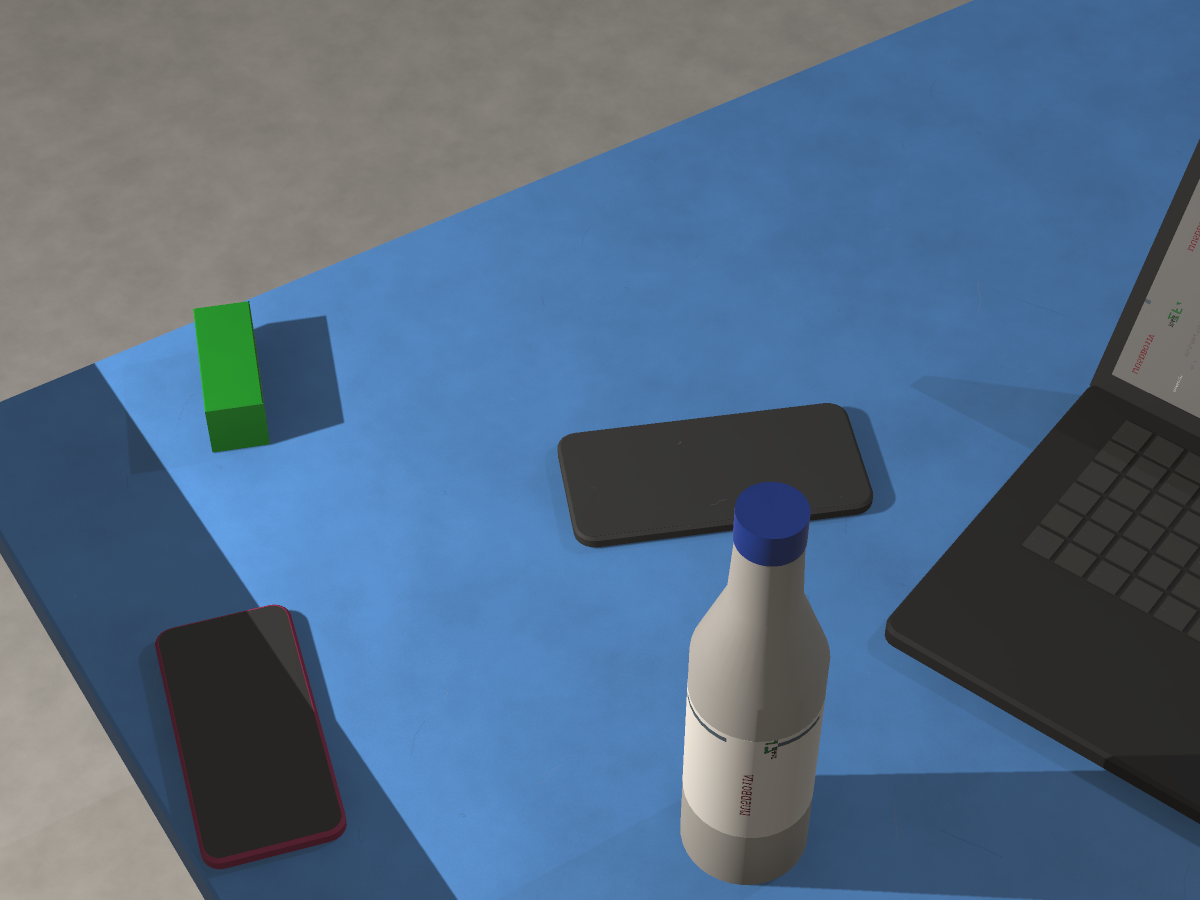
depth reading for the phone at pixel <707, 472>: 3.9 feet
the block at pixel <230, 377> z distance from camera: 4.0 feet
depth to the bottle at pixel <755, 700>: 3.1 feet
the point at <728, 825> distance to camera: 3.3 feet
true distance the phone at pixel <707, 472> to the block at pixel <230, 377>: 0.9 feet
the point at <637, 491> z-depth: 3.9 feet
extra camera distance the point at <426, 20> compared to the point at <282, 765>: 5.9 feet
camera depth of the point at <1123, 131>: 4.6 feet
